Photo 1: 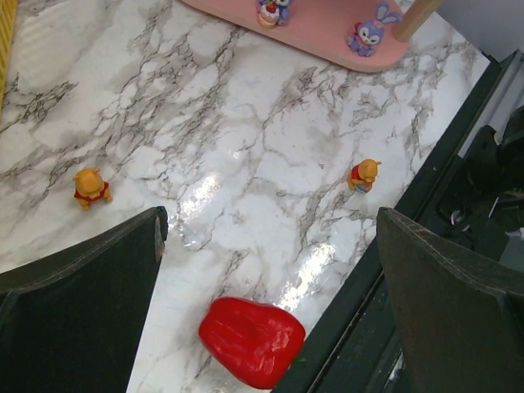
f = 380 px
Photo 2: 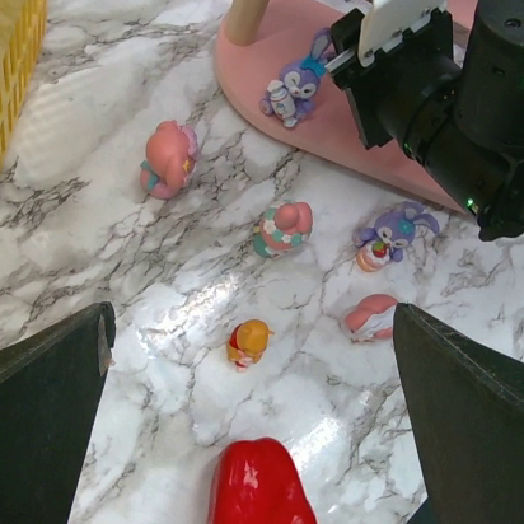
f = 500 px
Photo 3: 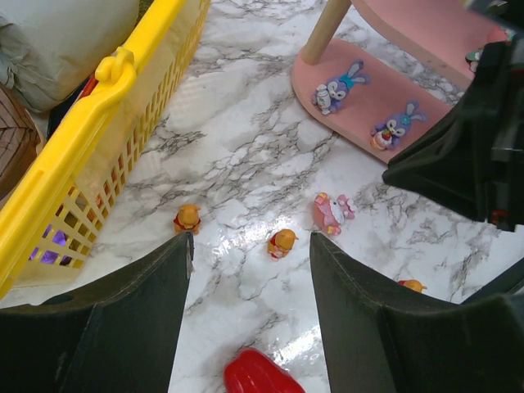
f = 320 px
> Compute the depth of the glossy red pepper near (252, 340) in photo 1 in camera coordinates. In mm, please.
around 323 mm
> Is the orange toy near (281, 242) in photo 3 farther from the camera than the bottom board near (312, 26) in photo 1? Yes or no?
no
